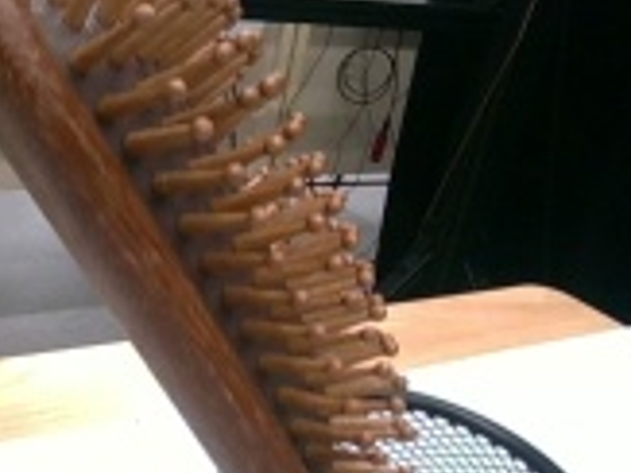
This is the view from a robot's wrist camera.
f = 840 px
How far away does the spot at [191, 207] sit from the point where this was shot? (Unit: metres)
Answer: 0.121m
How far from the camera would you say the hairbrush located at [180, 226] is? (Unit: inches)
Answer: 4.7in
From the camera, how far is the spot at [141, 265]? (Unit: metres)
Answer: 0.116m
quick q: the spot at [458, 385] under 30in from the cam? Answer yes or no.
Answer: yes
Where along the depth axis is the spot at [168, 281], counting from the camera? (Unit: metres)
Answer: 0.118m
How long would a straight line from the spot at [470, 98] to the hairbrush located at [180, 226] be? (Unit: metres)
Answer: 1.376m
